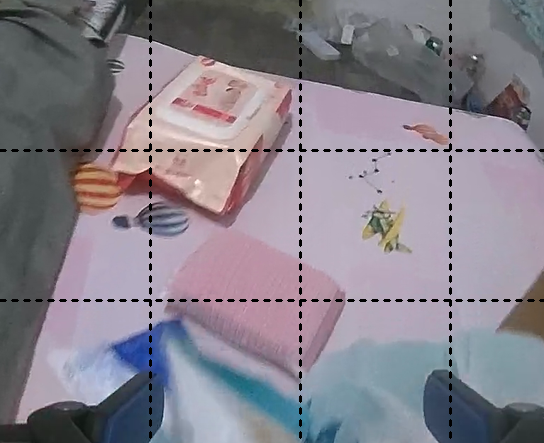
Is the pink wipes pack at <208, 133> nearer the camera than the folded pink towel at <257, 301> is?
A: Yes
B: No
B: No
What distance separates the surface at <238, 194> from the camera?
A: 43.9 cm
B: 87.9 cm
A: 43.9 cm
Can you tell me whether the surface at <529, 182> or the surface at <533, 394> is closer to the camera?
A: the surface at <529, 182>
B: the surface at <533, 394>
B: the surface at <533, 394>
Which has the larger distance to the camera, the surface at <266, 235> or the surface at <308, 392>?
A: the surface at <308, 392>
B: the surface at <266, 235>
B: the surface at <266, 235>
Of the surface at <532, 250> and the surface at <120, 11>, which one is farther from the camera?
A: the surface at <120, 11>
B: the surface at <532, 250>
A: the surface at <120, 11>
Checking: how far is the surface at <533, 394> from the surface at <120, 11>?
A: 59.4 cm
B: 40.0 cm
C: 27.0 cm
A: 59.4 cm
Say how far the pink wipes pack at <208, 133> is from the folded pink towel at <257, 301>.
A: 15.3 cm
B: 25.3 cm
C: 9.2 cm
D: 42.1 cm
A: 15.3 cm
